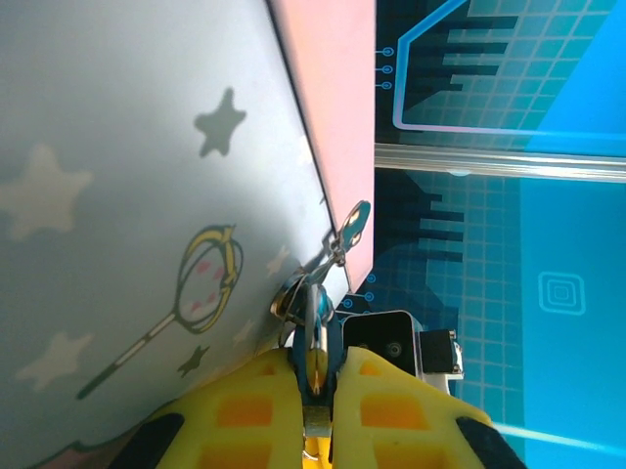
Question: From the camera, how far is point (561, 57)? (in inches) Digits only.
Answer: 21.8

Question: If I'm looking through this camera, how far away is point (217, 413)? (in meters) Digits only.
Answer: 0.064

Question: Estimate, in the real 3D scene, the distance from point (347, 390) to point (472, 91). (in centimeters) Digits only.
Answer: 68.7

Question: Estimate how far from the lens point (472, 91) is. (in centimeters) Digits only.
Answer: 64.3

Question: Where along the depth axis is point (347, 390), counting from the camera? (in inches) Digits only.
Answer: 2.8

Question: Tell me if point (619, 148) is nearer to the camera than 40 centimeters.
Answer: no

